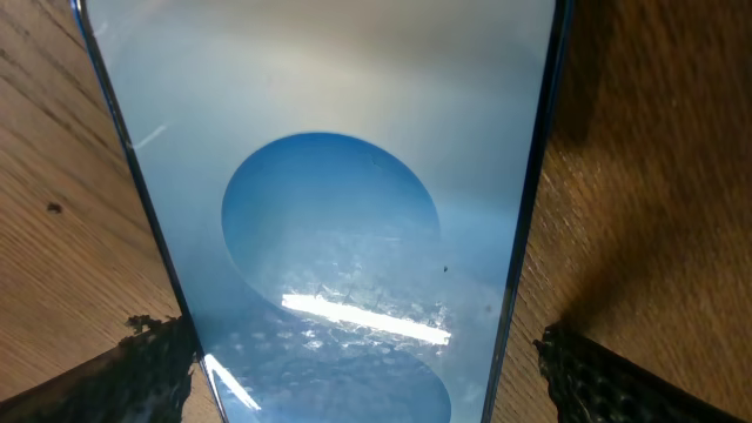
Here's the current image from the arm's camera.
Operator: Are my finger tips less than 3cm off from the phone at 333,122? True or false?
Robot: False
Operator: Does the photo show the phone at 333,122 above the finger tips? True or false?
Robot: True
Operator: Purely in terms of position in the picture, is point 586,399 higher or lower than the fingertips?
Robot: Lower
